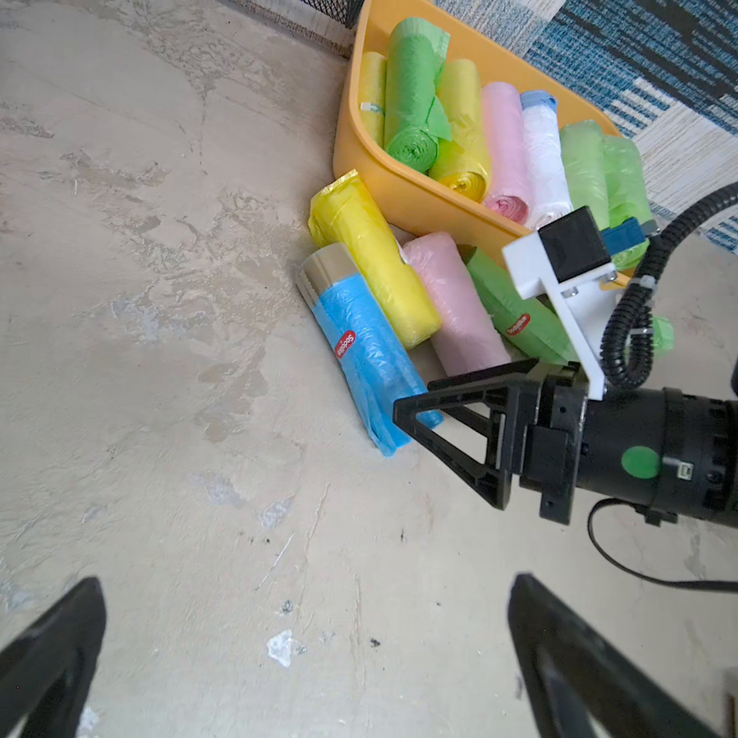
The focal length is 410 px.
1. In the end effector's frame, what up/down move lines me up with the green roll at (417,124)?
9.5 centimetres up
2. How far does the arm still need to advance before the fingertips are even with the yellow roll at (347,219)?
27.4 centimetres
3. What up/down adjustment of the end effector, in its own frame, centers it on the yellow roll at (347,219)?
3.3 centimetres up
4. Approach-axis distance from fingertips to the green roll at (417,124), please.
30.4 centimetres
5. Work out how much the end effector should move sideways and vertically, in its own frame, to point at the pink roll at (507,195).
15.8 centimetres right, then 4.8 centimetres up
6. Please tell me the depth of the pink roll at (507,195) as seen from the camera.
32.8 centimetres
